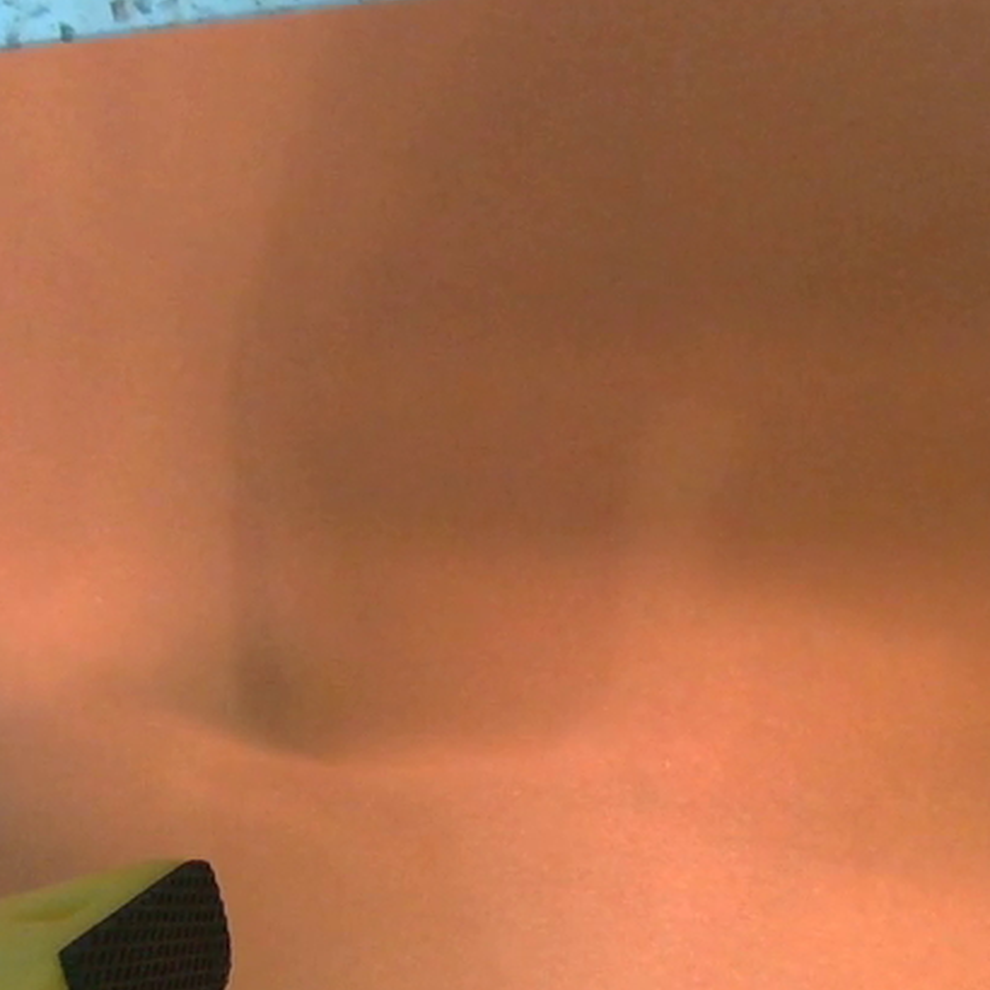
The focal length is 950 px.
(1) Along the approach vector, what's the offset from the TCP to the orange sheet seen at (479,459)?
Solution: 0.021 metres
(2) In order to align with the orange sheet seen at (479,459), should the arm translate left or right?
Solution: Left
